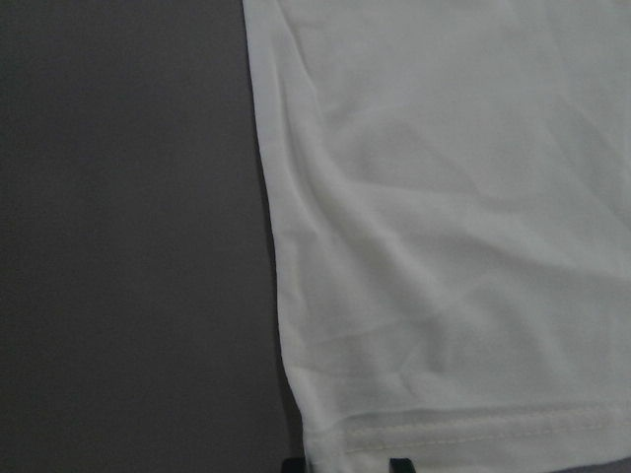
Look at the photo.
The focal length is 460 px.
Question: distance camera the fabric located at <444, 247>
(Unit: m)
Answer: The camera is 0.168 meters from the fabric located at <444, 247>.

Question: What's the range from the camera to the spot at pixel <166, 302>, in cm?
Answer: Close to 16.1 centimeters.

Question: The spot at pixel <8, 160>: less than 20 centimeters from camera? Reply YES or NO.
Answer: YES.

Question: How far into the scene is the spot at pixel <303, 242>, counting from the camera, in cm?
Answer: That's 16.2 centimeters.

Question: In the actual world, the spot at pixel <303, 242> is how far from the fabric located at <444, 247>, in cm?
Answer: It's about 5.2 centimeters.

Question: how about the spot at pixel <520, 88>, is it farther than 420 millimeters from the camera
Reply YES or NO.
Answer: NO.

